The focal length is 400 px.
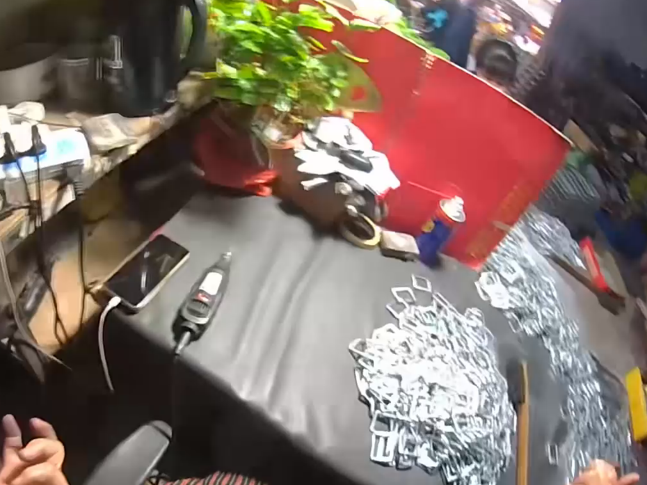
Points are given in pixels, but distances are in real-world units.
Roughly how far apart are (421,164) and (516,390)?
52.1 cm

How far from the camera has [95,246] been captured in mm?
799

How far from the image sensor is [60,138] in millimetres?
470

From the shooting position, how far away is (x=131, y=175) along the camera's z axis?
0.999 metres

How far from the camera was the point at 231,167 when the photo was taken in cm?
82.4

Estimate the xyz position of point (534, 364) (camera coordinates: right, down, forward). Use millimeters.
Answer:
(539, 271, 840)

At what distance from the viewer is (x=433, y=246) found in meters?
0.916

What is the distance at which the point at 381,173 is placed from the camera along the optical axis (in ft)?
2.599

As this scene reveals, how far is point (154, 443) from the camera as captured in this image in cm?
49.8

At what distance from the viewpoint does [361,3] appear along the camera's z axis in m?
0.656

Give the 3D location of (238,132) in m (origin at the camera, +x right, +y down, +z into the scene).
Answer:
(-0.161, -0.223, 0.760)

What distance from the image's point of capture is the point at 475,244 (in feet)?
3.056

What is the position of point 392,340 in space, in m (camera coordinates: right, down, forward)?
(0.132, 0.173, 0.704)

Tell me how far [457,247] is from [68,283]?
2.949 feet
